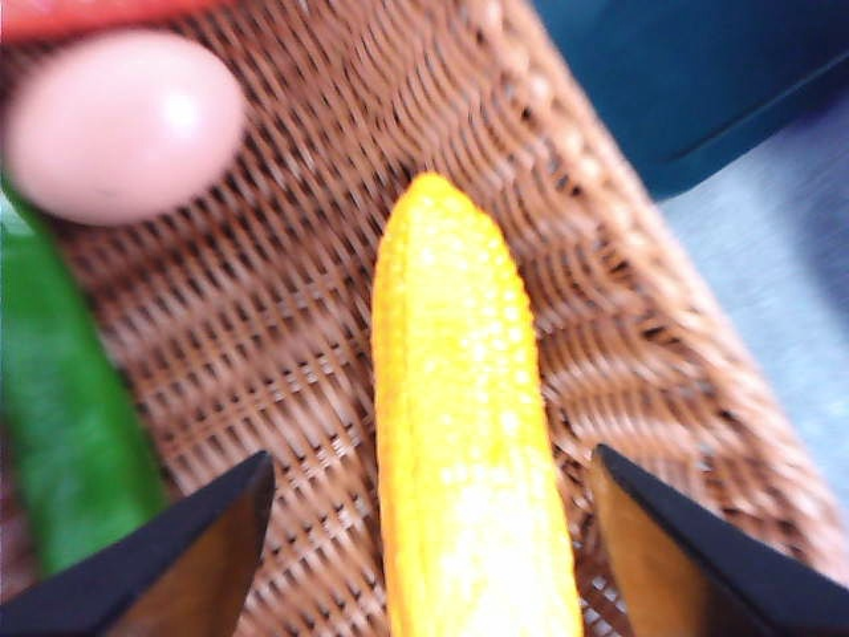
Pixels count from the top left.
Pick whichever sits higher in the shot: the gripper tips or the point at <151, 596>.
The gripper tips

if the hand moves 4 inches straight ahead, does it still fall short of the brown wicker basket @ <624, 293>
No

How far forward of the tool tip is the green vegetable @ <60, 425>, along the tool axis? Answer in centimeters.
2.8 centimeters

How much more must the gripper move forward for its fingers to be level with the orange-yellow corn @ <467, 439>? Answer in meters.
0.023 meters

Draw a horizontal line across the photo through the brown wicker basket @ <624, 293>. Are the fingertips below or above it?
Below

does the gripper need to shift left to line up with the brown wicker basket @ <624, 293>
No

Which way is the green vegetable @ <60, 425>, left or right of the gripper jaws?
Left

